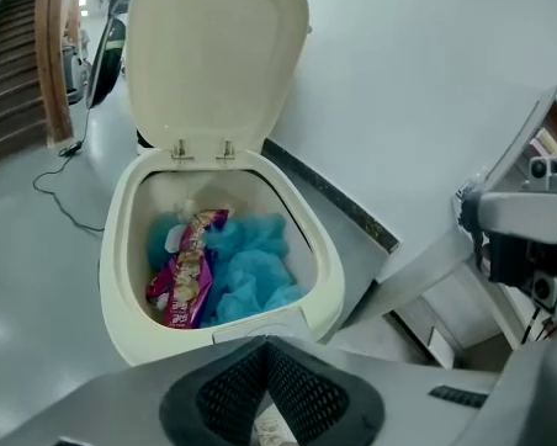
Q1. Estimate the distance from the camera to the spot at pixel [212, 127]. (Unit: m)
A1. 0.244 m

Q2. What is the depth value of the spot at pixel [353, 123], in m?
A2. 0.887 m

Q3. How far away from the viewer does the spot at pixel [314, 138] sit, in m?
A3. 1.062 m

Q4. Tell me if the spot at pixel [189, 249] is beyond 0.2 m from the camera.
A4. Yes

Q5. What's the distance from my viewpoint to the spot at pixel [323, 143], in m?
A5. 1.040 m

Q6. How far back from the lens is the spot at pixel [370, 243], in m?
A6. 0.973 m

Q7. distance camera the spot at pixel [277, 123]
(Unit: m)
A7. 1.198 m

